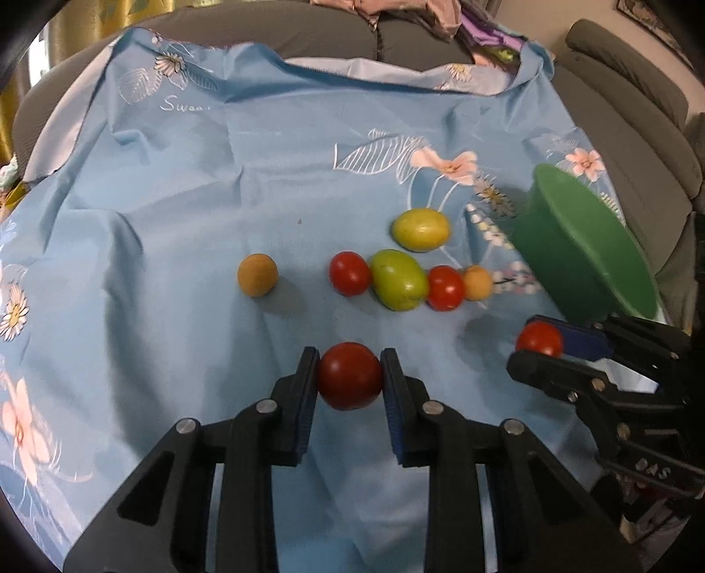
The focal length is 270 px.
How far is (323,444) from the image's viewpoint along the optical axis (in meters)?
0.126

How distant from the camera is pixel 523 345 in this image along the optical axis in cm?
11.7

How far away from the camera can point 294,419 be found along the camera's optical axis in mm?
74

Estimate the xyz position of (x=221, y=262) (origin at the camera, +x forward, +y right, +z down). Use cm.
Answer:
(17.3, -9.3, -1.8)

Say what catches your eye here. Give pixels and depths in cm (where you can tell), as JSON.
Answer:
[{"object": "green bowl", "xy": [573, 246], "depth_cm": 14.6}, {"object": "blue flowered cloth", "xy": [176, 220], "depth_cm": 17.0}, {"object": "yellow-green fruit", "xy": [420, 229], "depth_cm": 19.0}, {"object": "green fruit", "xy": [398, 285], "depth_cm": 16.1}, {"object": "red tomato", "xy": [350, 375], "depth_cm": 10.1}, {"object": "grey sofa", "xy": [625, 88]}]

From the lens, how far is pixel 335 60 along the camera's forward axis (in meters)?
0.357

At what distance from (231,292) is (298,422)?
115mm

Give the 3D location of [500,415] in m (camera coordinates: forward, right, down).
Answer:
(0.143, 0.096, 0.083)

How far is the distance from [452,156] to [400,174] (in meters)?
0.111

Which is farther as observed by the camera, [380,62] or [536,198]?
[380,62]

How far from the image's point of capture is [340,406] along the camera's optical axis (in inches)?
4.11

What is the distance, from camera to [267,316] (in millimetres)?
160

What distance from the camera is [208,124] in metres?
0.240

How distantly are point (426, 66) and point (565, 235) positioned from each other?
51.3 cm

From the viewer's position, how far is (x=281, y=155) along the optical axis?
20.8 centimetres

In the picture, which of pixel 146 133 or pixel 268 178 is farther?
pixel 146 133

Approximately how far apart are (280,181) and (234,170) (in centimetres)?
4.0

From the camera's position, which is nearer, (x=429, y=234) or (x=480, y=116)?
(x=429, y=234)
